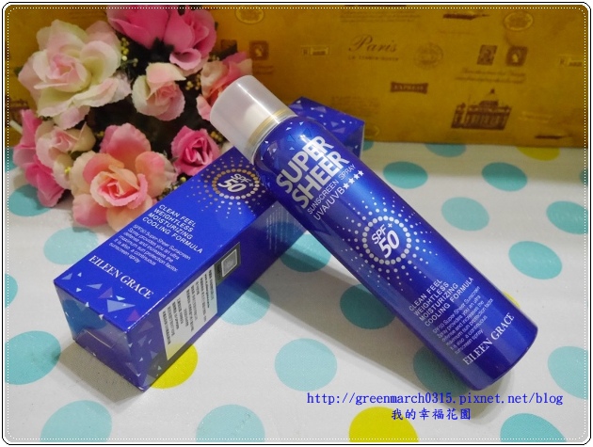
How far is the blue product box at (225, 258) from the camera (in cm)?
35.5
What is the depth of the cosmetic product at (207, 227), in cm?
35.5
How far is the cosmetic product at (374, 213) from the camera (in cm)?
31.2
